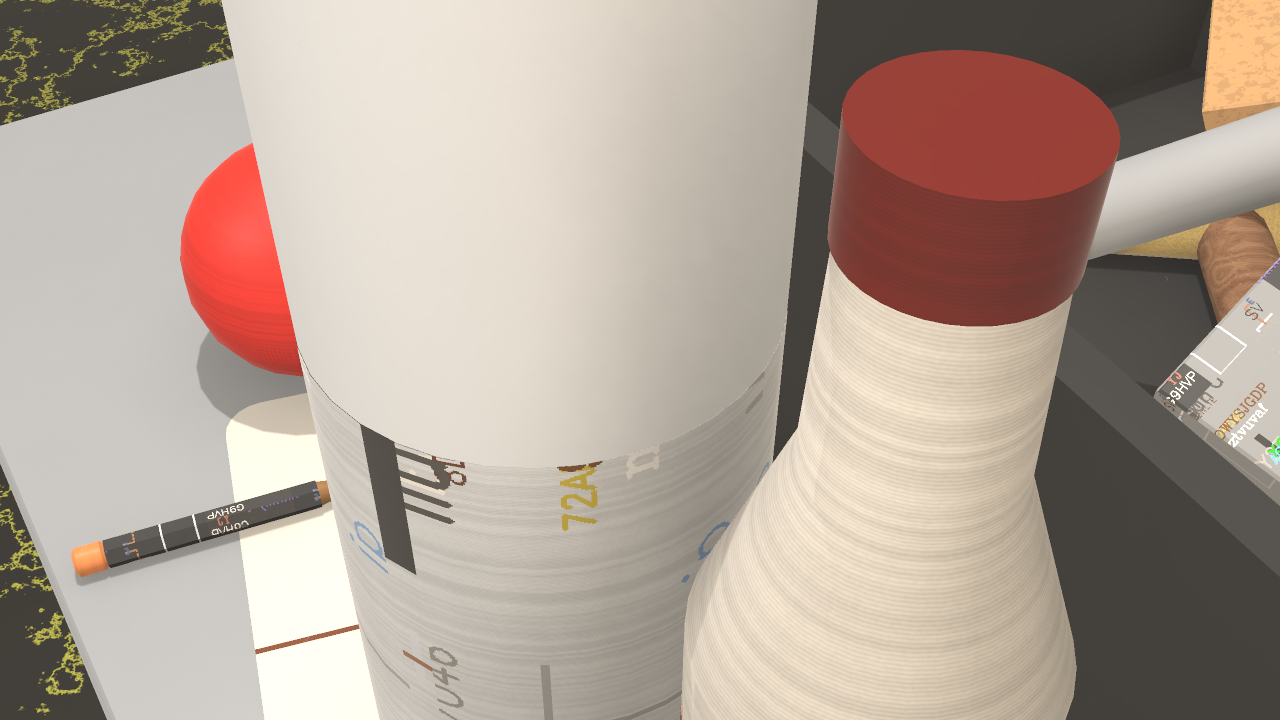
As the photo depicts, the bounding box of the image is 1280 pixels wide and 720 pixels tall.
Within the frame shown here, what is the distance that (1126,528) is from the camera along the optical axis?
280 mm

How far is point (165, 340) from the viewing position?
0.471 m

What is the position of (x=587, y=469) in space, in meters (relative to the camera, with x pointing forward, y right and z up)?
(0.219, -0.008, -0.017)

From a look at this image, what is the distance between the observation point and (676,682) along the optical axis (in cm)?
27.0

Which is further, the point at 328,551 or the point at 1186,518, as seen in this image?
the point at 328,551

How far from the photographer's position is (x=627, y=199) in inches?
7.31

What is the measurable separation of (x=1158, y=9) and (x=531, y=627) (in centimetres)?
43.8

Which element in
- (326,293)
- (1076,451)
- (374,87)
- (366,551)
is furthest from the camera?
(1076,451)

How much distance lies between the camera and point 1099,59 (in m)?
0.566

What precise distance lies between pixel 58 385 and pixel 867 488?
357 millimetres

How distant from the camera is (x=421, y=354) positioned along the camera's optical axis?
204 millimetres

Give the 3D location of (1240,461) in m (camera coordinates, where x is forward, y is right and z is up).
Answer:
(0.341, 0.147, -0.025)

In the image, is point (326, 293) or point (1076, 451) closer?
point (326, 293)

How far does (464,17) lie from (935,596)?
0.308 ft

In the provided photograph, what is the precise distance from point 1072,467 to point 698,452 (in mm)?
102

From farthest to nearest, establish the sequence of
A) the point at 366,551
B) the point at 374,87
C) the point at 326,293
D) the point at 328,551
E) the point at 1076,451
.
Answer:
1. the point at 328,551
2. the point at 1076,451
3. the point at 366,551
4. the point at 326,293
5. the point at 374,87

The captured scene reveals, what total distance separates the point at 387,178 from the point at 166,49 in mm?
2097

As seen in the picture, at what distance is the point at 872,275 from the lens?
15.4cm

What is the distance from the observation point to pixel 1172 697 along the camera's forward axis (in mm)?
285

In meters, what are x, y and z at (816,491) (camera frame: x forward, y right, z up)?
(0.182, 0.023, -0.017)

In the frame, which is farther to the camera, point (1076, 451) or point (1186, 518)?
point (1076, 451)

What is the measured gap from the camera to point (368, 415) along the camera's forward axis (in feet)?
0.725

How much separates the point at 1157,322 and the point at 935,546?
13.07 inches
